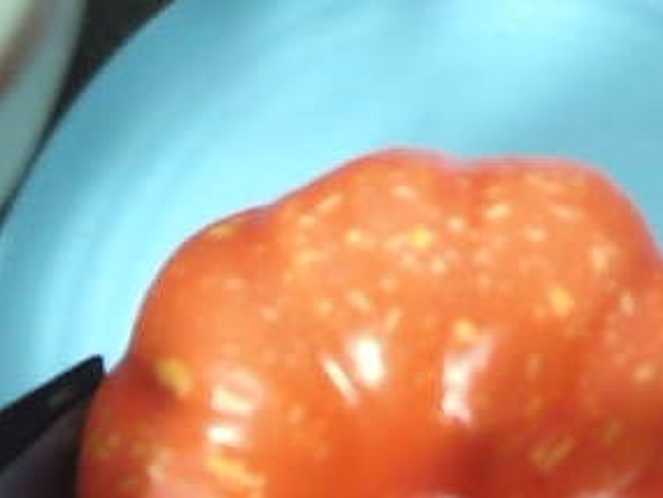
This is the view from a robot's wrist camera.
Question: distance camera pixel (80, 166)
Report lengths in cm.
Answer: roughly 21.5 centimeters

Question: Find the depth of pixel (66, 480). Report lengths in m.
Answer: roughly 0.115 meters

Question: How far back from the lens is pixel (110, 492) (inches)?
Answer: roughly 3.9 inches

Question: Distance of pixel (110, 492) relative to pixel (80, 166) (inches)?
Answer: roughly 4.9 inches

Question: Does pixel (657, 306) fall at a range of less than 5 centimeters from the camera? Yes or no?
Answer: no

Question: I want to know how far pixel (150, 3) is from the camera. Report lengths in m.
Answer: roughly 0.236 meters

